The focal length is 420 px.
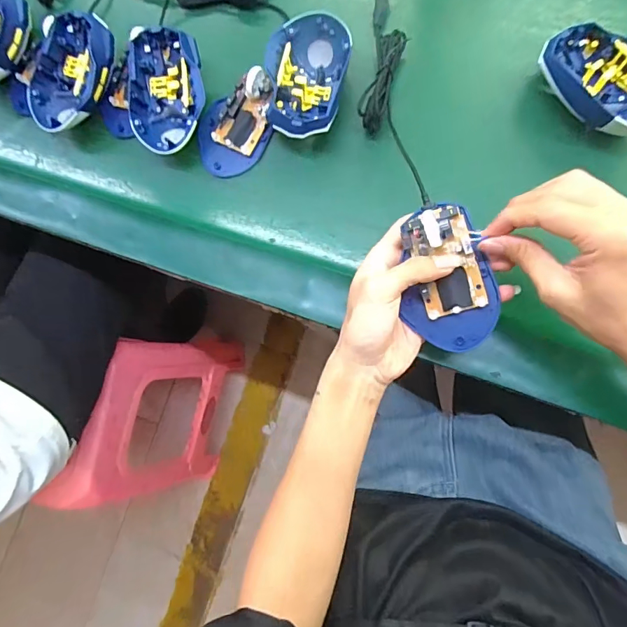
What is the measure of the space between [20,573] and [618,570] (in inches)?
53.73

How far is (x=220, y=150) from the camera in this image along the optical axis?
1.383 feet

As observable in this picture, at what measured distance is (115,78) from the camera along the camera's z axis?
43.7 centimetres

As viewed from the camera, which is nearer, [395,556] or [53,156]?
[395,556]

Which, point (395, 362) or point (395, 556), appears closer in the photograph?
point (395, 362)

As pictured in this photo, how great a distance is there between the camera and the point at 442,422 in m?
0.468

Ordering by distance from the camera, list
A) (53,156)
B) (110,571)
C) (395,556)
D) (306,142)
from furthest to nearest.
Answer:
(110,571) → (53,156) → (306,142) → (395,556)

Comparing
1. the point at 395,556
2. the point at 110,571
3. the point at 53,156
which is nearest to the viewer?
the point at 395,556

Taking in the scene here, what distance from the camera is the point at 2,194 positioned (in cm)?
45.8

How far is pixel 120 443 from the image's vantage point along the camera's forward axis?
743mm

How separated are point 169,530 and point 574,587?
3.365 ft

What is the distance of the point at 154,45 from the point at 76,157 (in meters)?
0.146

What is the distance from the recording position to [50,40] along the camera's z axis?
425 mm

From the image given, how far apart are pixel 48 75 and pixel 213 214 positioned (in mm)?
224

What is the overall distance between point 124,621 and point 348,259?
49.20 inches

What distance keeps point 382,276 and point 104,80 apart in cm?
35.8

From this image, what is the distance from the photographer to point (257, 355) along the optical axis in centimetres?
114.0

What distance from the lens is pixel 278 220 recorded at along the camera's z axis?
1.355ft

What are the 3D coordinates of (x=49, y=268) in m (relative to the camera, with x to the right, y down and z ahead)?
(-0.350, -0.060, 0.561)

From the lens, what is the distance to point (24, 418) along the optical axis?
1.794ft

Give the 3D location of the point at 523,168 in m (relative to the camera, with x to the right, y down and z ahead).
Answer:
(0.196, -0.136, 0.396)

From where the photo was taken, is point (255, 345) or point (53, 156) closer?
point (53, 156)

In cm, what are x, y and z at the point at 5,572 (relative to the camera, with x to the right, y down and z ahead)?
(-82.7, 69.6, 113.6)
